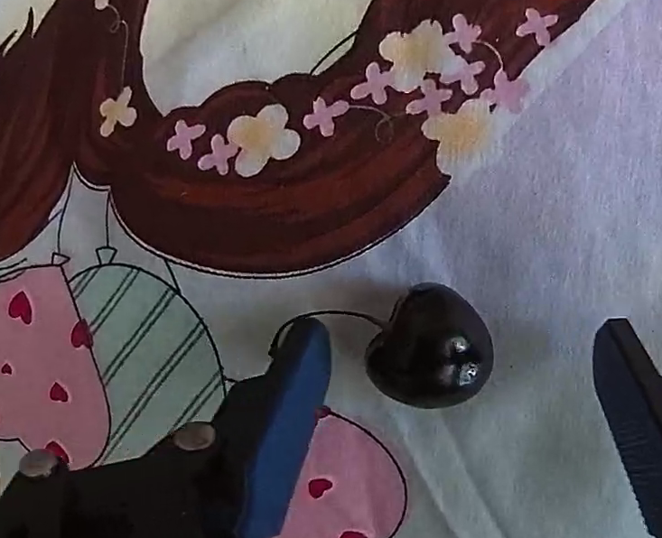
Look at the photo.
**Quick one: depth of the surface at column 600, row 289? Reply in plain English.**
From the look of it, the surface at column 600, row 289 is 12.1 cm from the camera.

**Checking: how far is the dark cherry near column 427, row 358 from the surface at column 377, row 301? Reply in plain English.**
The segment joining the dark cherry near column 427, row 358 and the surface at column 377, row 301 has a length of 2.3 cm.

**I'd like the distance from the camera to the dark cherry near column 427, row 358. Reply in plain English.**
The z-distance from the camera to the dark cherry near column 427, row 358 is 11.2 cm.

